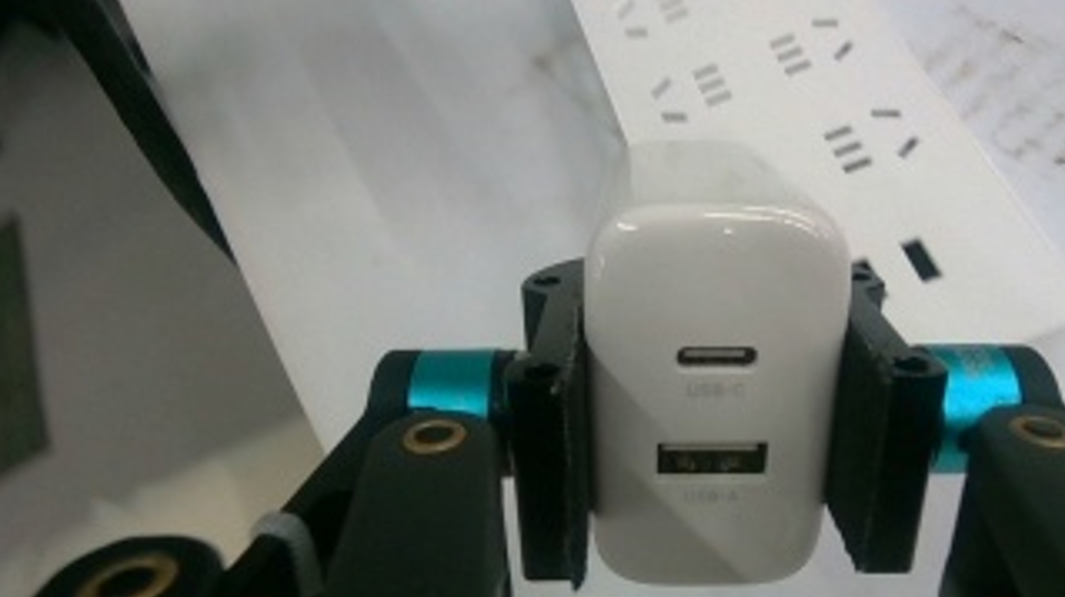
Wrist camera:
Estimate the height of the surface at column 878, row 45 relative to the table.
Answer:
3.0 centimeters.
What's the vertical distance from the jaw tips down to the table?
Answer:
8.8 centimeters.
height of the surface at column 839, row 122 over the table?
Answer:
3.0 centimeters.
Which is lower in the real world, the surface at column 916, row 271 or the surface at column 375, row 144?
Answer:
The surface at column 375, row 144.
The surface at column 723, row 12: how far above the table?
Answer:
3.0 centimeters.
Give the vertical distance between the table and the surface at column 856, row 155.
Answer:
3.0 centimeters.
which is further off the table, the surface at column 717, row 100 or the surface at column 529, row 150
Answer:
The surface at column 717, row 100.
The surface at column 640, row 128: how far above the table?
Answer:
3.0 centimeters.
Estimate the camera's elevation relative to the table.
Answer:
19.1 centimeters.
